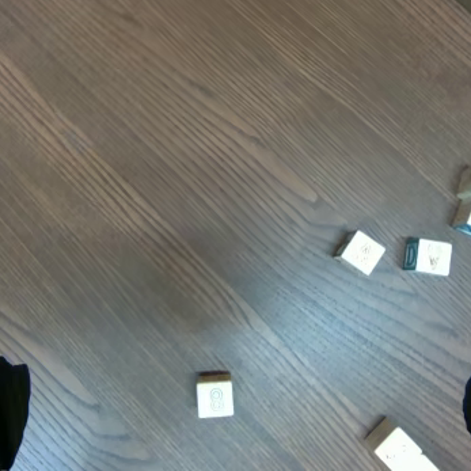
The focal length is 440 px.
Along the direction of approach, how far does the scattered cubes at pixel (430, 255) lie ahead of the tips?
=> 280 millimeters.
In which lateral direction, left or right, does the scattered cubes at pixel (430, 255) sit relative to the gripper?
=> Right.
